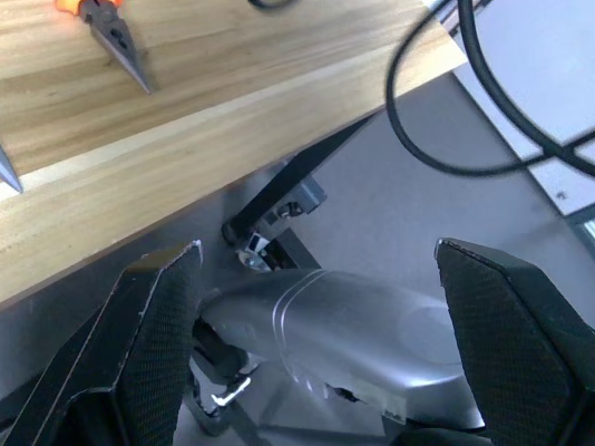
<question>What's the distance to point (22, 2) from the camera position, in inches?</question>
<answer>10.3 in</answer>
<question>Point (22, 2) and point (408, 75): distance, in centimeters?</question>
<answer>35.3 cm</answer>
